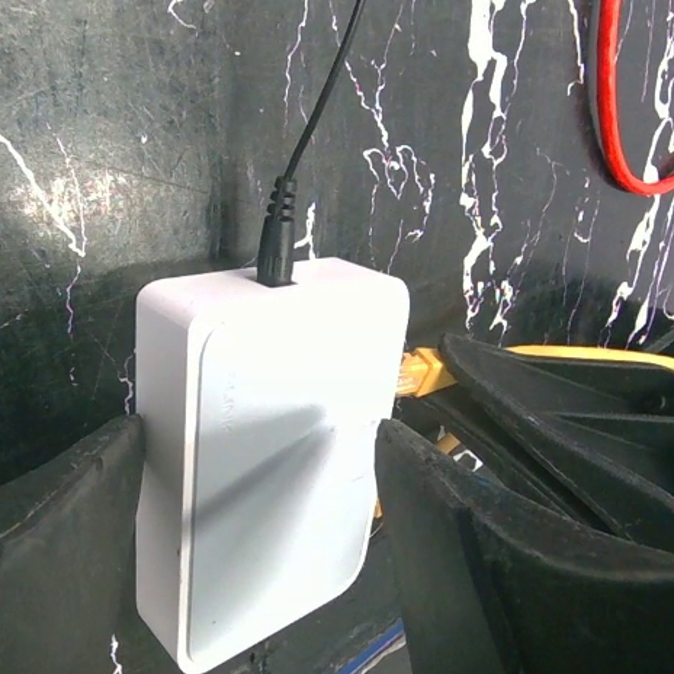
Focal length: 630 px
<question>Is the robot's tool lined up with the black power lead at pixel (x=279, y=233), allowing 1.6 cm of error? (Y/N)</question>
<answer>N</answer>
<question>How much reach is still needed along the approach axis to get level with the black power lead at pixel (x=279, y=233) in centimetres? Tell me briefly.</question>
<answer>Approx. 2.7 cm.</answer>
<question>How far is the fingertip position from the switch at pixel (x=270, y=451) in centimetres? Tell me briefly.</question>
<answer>Something like 0.6 cm.</answer>
